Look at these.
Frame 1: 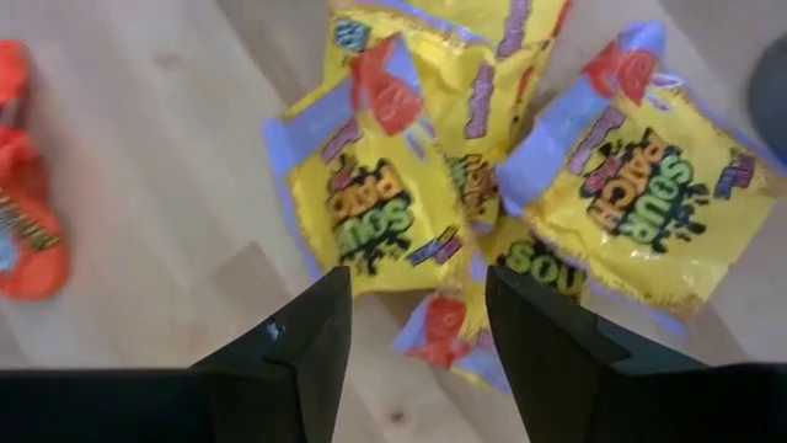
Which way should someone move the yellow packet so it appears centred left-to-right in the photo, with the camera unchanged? left
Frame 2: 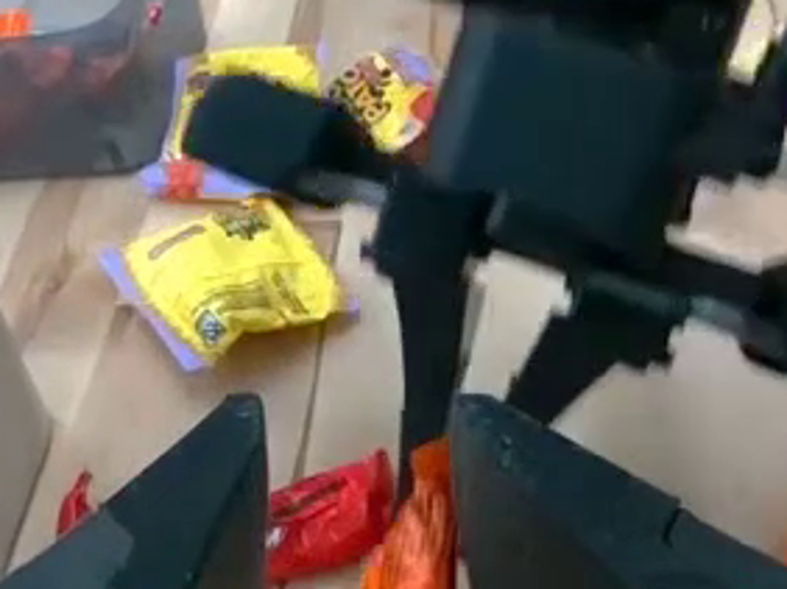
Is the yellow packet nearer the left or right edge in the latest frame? left
